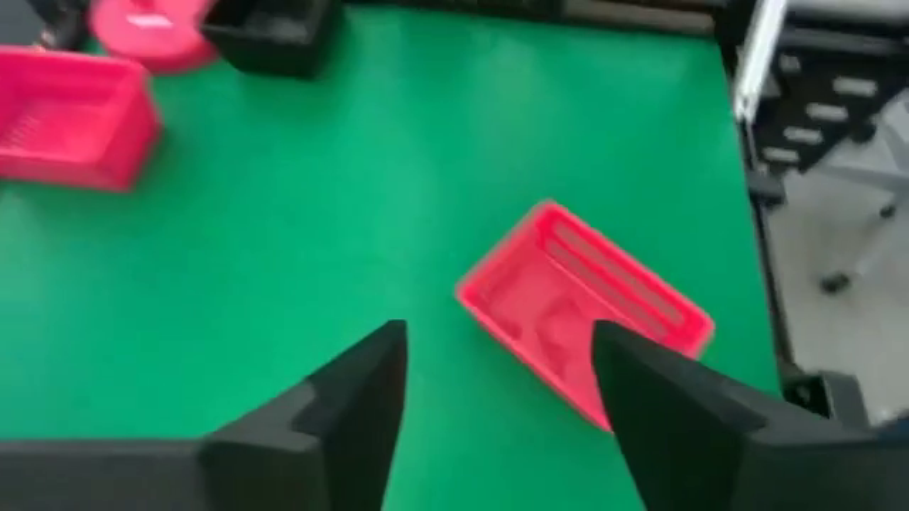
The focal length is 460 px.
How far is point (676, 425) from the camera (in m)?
0.070
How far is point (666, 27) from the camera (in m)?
0.537
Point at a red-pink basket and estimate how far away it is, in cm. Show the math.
Pixel: (80, 127)
Edges: (70, 184), (83, 56)
Size in the image = sqrt((83 - 70)^2 + (184 - 56)^2) = 129 px
True size ≈ 11.9 cm
Distance = focal length * true size / size in the image = 460 * 11.9 / 129 = 42.4 cm
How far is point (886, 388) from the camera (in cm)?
117.5
